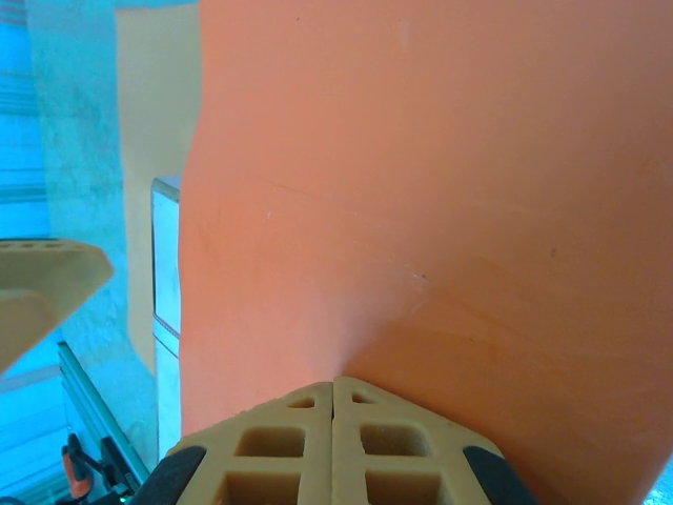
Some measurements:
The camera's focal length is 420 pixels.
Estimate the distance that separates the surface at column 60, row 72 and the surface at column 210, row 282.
43.3cm
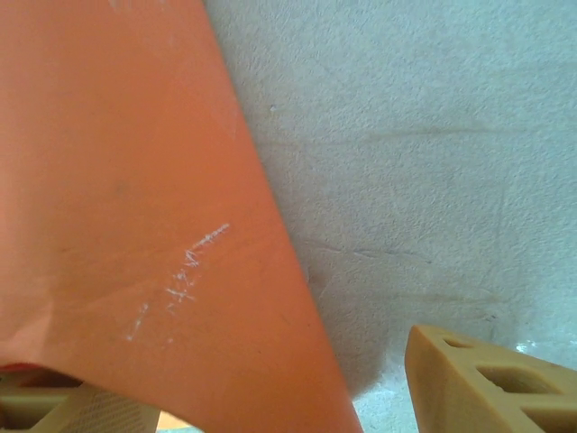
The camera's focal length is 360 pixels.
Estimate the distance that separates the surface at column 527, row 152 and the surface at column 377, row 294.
5.2cm
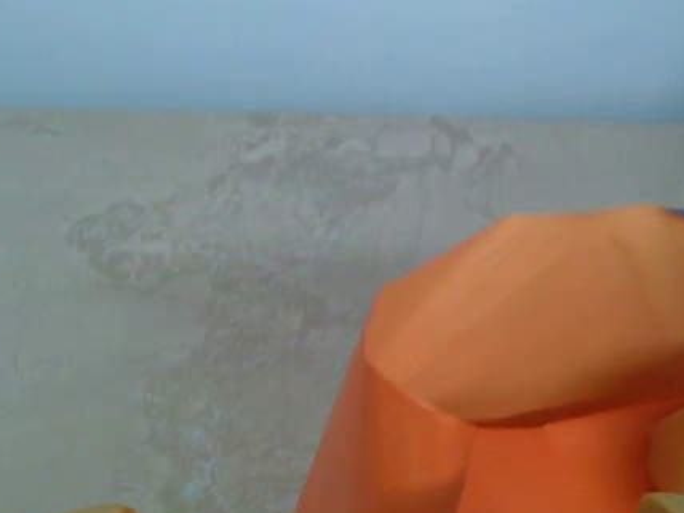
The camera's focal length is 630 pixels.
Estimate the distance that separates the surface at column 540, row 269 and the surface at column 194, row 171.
37.4cm
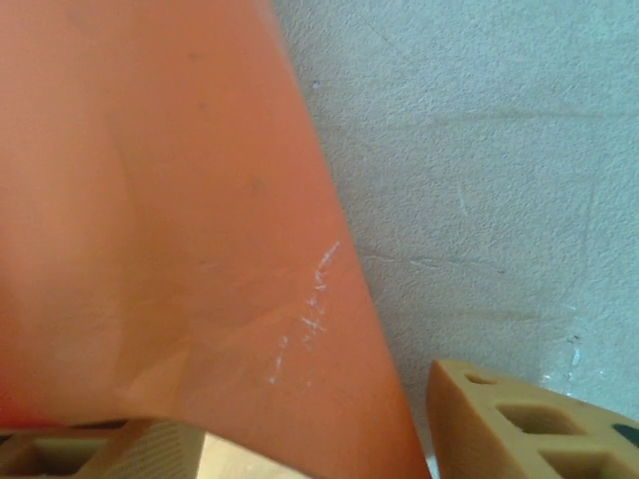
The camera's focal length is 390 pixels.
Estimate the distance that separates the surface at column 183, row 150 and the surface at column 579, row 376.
9.8cm
